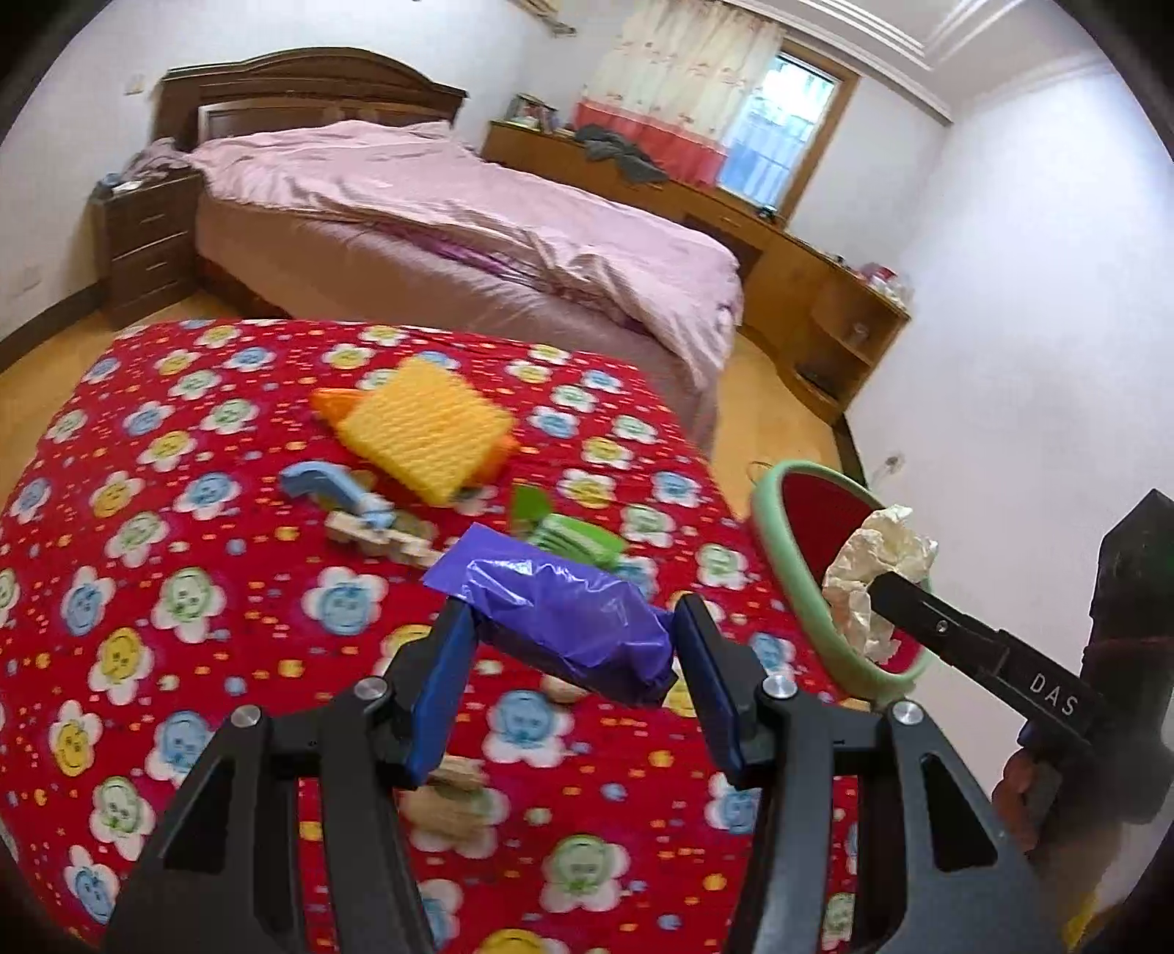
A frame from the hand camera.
1. Teleop here, how wide is the purple plastic bag wad at (572, 621) so I can set the jaws?
The estimated width of the purple plastic bag wad at (572, 621) is 0.031 m.
2. Camera-to-purple plastic bag wad at (572, 621) range?
Seen from the camera, the purple plastic bag wad at (572, 621) lies at a depth of 0.111 m.
